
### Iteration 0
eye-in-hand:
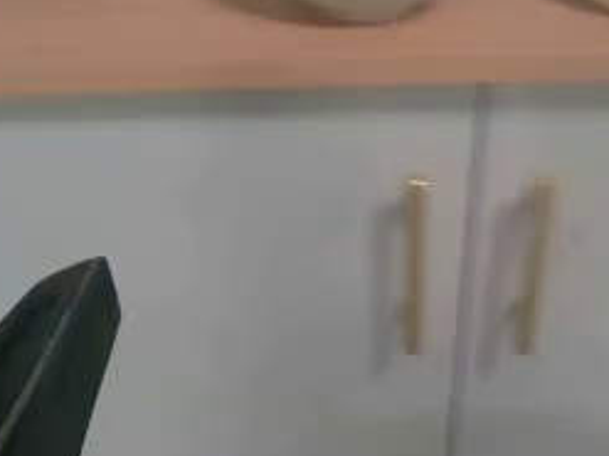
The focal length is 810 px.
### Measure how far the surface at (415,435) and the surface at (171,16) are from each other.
roughly 35.7cm

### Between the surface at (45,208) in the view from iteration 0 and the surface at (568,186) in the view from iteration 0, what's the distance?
roughly 31.3cm

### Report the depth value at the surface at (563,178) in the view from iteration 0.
roughly 47.4cm


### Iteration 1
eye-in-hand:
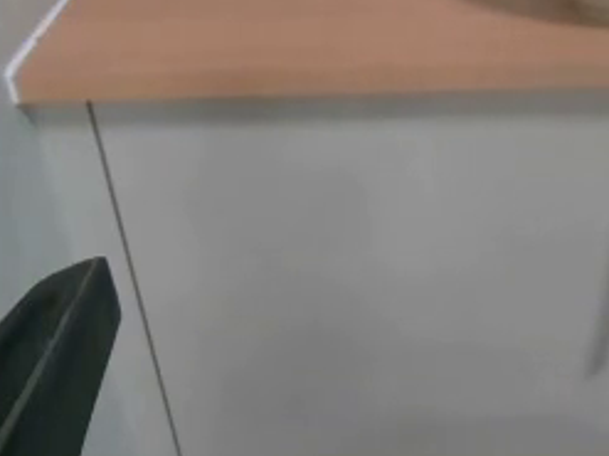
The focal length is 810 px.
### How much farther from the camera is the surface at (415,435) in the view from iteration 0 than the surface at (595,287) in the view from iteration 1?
10.7cm

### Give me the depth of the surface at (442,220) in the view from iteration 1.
roughly 48.5cm

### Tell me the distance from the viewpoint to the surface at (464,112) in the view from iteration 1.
roughly 44.0cm

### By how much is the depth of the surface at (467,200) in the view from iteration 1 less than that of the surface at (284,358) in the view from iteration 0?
10.0cm

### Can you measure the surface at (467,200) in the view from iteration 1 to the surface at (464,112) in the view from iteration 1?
roughly 5.9cm

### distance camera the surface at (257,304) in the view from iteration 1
roughly 52.9cm

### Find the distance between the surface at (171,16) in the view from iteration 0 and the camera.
roughly 48.7cm

